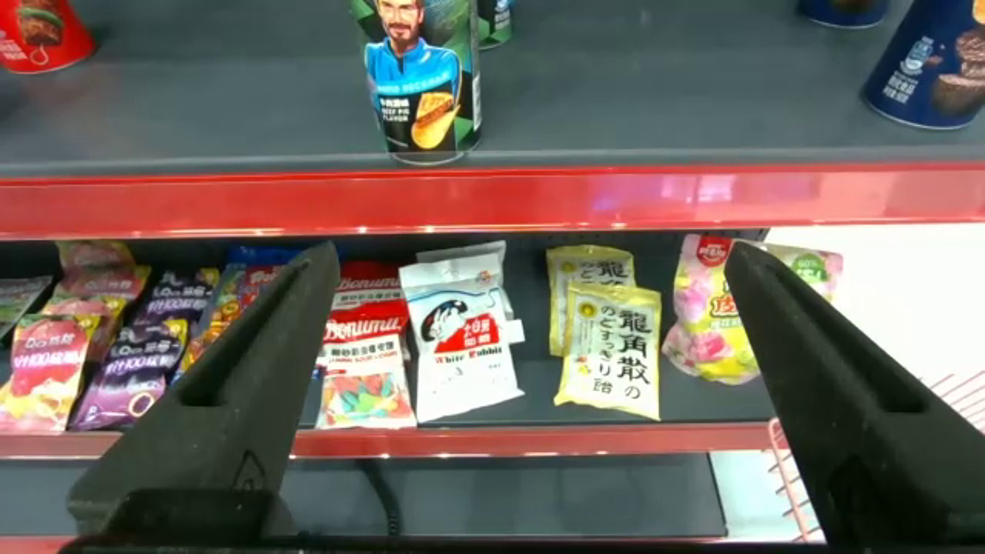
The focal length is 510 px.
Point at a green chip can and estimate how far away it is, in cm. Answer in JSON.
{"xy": [419, 31], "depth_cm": 24.8}
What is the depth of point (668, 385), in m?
0.674
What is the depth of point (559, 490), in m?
0.973
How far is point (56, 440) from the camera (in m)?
0.665
